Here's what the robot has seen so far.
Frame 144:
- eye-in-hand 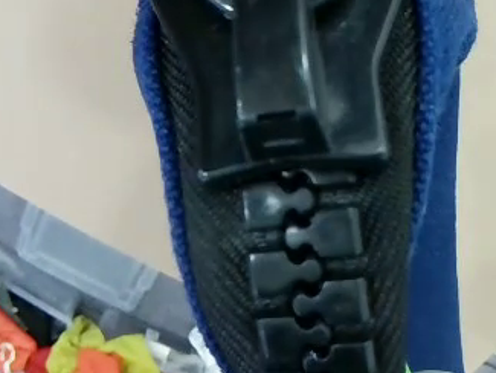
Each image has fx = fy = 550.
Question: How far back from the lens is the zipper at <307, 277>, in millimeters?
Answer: about 61 mm

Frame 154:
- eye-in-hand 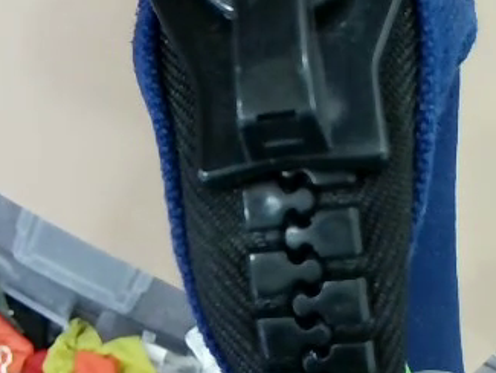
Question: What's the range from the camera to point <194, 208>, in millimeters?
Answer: about 68 mm

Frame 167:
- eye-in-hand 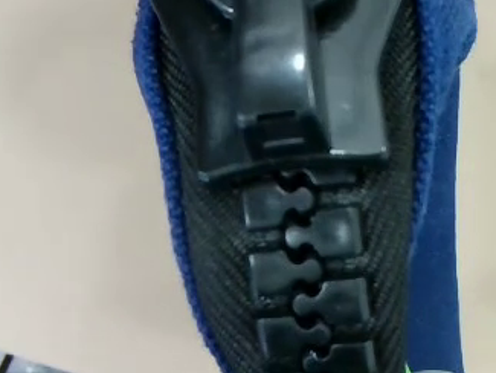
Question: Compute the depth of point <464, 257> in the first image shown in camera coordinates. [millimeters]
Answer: about 435 mm

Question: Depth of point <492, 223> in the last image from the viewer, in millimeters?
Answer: about 384 mm

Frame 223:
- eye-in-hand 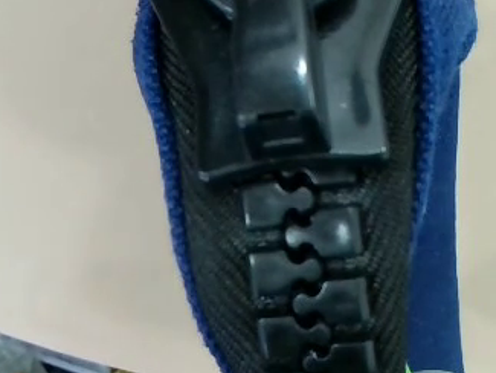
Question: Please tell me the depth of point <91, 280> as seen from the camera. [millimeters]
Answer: about 390 mm

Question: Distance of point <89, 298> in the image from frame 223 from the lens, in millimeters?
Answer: about 397 mm

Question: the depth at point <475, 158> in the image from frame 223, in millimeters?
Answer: about 355 mm

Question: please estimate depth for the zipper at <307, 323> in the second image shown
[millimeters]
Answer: about 62 mm

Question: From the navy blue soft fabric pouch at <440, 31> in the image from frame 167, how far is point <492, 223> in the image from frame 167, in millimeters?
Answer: about 347 mm

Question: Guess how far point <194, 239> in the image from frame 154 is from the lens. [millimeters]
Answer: about 70 mm

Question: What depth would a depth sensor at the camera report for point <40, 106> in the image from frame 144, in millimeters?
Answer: about 390 mm

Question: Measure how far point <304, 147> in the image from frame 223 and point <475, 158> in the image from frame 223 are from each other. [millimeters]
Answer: about 335 mm

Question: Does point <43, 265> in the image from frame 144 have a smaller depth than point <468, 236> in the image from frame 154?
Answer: no

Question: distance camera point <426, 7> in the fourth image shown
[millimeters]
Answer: about 69 mm

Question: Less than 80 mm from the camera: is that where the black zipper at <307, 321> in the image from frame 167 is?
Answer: yes

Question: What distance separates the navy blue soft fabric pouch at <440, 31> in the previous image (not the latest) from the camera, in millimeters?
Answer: about 77 mm

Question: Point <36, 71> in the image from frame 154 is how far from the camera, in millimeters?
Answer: about 373 mm

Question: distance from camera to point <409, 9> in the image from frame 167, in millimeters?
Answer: about 69 mm

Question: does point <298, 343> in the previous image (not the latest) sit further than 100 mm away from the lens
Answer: no

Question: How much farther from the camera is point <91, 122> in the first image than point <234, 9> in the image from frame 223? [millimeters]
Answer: 337 mm

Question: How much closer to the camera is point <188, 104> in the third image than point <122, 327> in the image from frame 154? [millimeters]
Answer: 1522 mm

